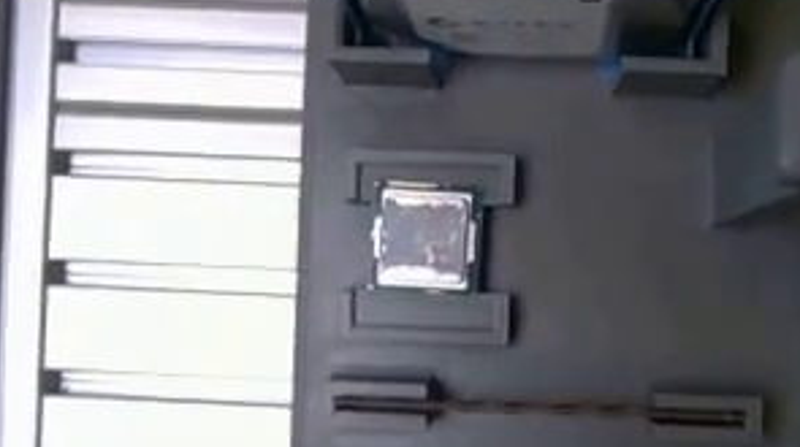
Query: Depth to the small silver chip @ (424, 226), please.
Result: about 36.0 cm
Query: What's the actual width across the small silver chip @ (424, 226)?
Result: about 3.5 cm
